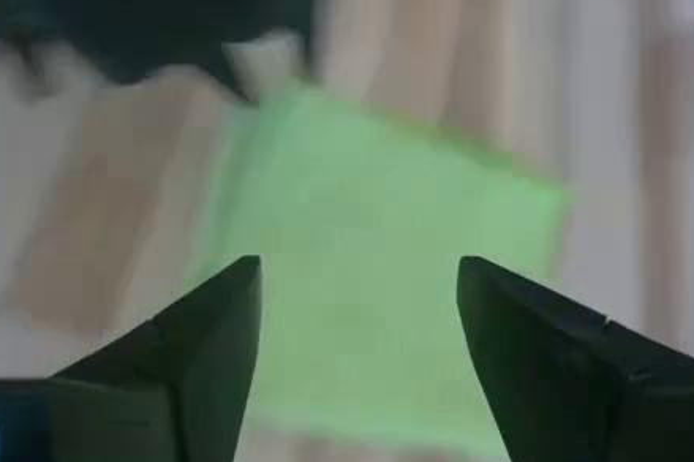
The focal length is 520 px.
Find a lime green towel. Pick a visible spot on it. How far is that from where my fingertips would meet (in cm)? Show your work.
Where the fingertips would meet: pixel (361, 275), depth ≈ 10.9 cm
Lime green towel: pixel (361, 198), depth ≈ 26.0 cm
Forward = object depth − fingertip depth = 26.0 − 10.9 = 15.1 cm
Right of the fingertips ≈ 1.4 cm
Down from the fingertips ≈ -1.3 cm
Straight-line distance = √(forward² + right² + down²) = √(15.1² + 1.4² + (-1.3)²) = 15.2 cm
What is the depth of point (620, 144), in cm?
31.5
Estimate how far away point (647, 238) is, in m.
0.296
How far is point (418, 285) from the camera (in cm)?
25.2
